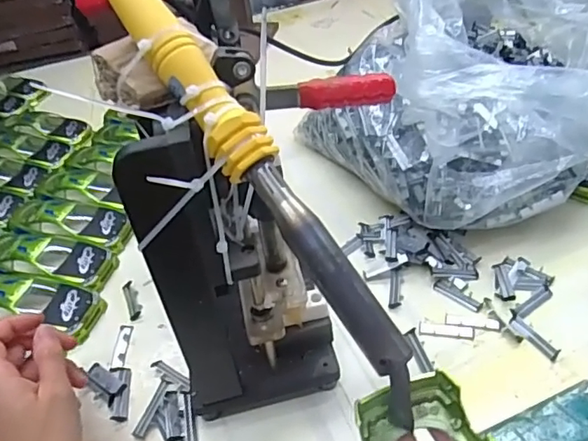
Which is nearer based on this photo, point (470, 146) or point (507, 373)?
point (507, 373)

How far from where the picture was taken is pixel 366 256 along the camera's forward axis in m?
0.51

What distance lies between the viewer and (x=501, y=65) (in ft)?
1.38

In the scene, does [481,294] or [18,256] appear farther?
[18,256]

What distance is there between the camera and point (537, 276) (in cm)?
46.2

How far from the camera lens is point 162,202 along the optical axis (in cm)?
26.7

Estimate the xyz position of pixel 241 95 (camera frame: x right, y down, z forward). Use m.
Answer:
(-0.029, -0.069, 0.293)

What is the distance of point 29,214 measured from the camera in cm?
56.1

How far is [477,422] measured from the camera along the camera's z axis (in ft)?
1.23

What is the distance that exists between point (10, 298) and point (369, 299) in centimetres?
35.9

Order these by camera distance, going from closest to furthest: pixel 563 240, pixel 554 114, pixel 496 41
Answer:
pixel 554 114 → pixel 563 240 → pixel 496 41

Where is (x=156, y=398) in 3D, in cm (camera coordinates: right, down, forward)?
(-10.3, 13.3, 41.2)

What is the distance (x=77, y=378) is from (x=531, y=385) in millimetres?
329

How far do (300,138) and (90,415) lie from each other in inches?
15.26

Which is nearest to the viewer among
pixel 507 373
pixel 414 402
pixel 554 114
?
pixel 414 402

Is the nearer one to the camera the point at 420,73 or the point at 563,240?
the point at 420,73

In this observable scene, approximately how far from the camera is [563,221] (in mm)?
513

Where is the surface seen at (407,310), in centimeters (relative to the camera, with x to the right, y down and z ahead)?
(9.6, 7.6, 45.4)

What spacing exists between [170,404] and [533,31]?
1.589 feet

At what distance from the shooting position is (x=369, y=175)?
0.52 m

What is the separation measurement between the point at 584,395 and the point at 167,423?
302 millimetres

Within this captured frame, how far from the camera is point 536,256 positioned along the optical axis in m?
0.48

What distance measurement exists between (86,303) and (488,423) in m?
0.34
